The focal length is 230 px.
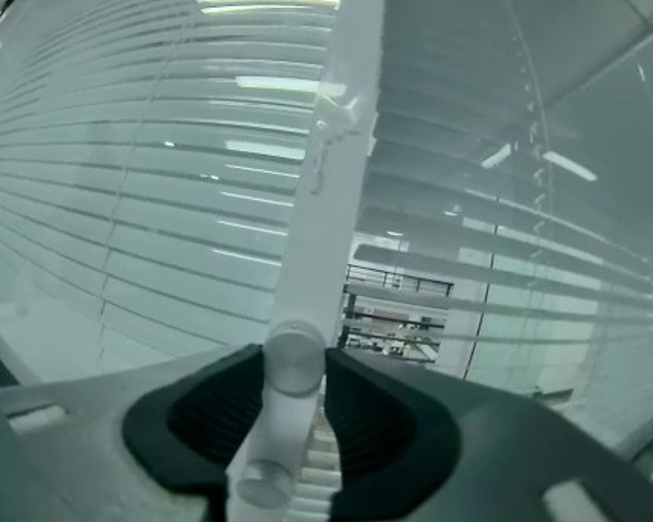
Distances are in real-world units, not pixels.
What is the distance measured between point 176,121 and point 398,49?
185mm

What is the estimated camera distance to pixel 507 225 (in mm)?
150

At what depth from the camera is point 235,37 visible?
128 millimetres

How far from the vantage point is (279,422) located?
0.107m

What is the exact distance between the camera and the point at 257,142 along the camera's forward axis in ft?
0.460

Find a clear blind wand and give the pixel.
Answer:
(290, 371)

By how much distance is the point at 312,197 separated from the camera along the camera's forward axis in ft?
0.369

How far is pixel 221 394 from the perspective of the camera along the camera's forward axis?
0.069 meters

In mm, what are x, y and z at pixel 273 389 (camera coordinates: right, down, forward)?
(-26, 70, 114)

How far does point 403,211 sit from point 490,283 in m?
0.085

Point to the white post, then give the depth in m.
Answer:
[348, 118], 0.110 m

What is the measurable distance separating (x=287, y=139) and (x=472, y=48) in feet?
0.600

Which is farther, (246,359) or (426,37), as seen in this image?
(426,37)

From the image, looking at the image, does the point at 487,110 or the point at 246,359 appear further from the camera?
the point at 487,110

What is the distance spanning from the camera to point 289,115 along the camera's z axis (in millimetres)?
139

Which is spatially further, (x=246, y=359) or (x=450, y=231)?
(x=450, y=231)

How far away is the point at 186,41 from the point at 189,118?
0.287 feet

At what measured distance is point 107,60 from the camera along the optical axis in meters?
0.118

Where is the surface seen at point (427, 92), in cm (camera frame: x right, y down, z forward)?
(7.8, -11.9, 13.6)
